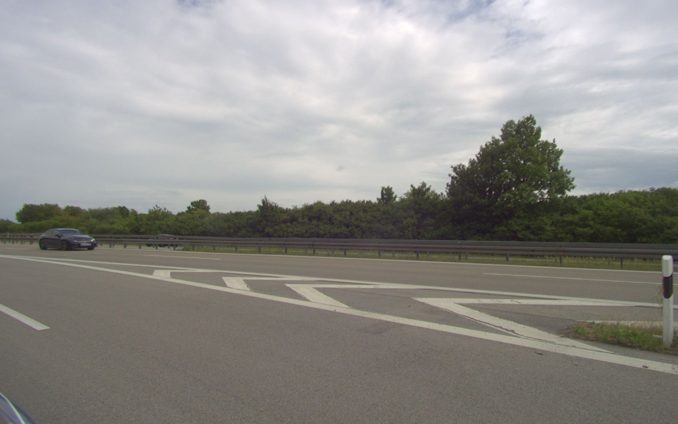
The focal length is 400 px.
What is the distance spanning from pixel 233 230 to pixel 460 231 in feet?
92.3

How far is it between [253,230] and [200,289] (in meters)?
42.0

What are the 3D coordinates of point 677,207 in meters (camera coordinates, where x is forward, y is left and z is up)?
(29.39, -24.79, 0.34)

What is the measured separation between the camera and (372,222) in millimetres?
43462

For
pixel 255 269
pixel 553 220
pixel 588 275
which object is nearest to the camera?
pixel 588 275

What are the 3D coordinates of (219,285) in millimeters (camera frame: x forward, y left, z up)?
(10125, 3068, -1823)

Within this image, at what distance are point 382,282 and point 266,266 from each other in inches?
250

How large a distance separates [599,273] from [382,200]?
3309 centimetres

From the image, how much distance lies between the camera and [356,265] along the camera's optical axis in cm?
1625

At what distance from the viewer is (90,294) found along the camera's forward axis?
8.88m

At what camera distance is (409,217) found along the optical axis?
133 feet

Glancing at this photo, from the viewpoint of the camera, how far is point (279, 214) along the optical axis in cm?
5010

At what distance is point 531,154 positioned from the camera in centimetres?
3510

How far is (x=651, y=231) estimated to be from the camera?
2874 cm

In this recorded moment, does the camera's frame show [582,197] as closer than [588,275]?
No

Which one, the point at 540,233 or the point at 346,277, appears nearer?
the point at 346,277

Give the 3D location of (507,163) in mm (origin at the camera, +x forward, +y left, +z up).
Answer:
(35506, -14953, 4124)

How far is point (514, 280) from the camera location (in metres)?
10.8

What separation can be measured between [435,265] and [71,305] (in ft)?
40.4

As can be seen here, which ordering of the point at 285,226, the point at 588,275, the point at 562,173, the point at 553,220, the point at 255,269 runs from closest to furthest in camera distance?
the point at 588,275 < the point at 255,269 < the point at 553,220 < the point at 562,173 < the point at 285,226

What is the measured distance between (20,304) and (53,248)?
24.8 metres

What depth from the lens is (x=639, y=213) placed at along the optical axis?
29552 mm

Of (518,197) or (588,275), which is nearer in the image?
(588,275)
